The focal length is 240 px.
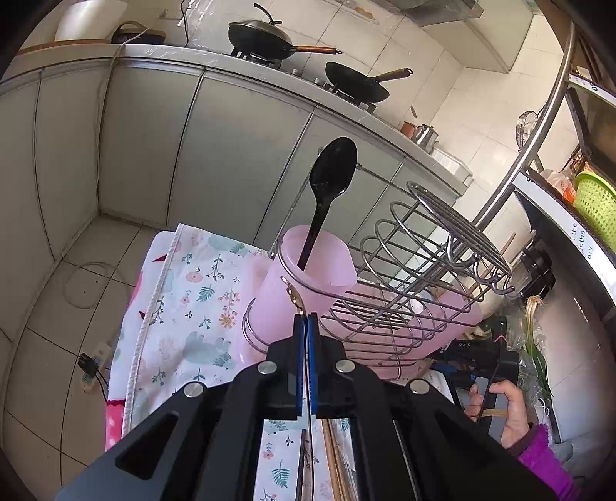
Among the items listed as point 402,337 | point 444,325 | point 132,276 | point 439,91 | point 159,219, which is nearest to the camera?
point 444,325

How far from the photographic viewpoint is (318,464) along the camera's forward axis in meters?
0.194

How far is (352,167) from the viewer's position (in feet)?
0.563

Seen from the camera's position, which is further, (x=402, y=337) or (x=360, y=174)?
(x=360, y=174)

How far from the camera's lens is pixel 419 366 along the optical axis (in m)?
0.361

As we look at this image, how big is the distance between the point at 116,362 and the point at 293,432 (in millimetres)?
206

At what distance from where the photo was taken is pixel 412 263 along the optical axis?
3.806ft

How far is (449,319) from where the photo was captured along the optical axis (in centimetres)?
23.3

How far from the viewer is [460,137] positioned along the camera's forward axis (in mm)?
959

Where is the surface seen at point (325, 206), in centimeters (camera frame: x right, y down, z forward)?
(1.5, -4.3, 18.3)

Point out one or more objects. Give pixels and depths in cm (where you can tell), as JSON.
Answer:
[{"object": "metal shelf post", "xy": [543, 131]}, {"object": "wire dish rack", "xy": [420, 278]}, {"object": "pink cup", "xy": [304, 278], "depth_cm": 15.4}, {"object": "green basket", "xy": [597, 204]}, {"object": "black spoon", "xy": [327, 193], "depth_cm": 17.8}, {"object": "thin gold-tipped utensil", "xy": [295, 299]}]

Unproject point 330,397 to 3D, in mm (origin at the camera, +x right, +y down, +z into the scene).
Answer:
(8, 45, 69)

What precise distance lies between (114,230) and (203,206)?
45.9 cm

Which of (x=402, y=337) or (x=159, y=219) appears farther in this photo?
(x=159, y=219)

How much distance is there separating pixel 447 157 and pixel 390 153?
39.7 cm

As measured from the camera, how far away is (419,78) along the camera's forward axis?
995mm

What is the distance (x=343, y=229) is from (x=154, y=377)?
0.932 meters

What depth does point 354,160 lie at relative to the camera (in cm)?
16.9
